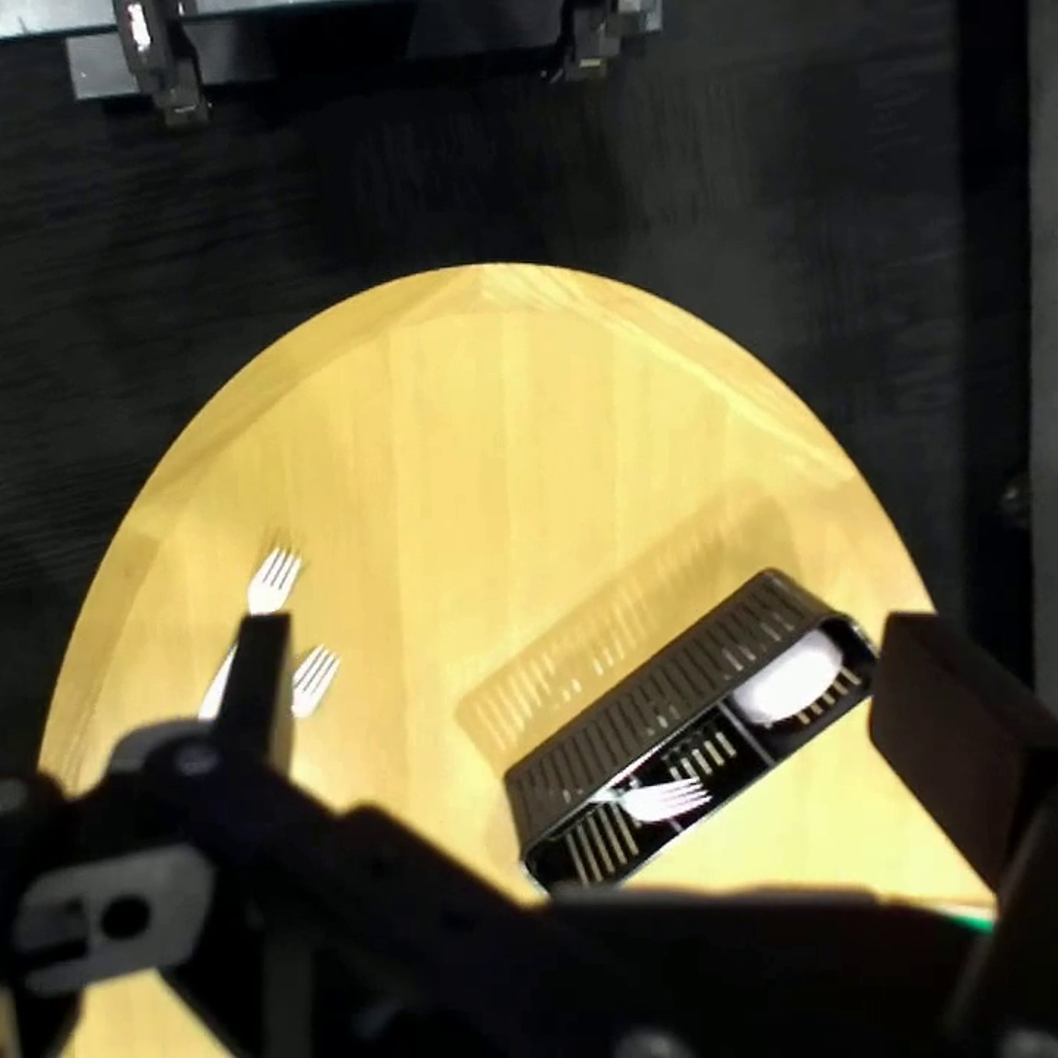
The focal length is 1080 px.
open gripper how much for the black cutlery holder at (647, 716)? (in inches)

Around 4.3 inches

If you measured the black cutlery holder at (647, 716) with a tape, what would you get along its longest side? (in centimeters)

Around 27.4 centimeters

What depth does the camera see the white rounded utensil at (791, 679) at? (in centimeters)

Around 70.4 centimeters

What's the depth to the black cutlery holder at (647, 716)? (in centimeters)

Around 72.2 centimeters

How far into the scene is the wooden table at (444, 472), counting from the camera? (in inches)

Around 29.4 inches

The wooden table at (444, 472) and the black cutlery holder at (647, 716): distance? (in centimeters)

Around 21.4 centimeters

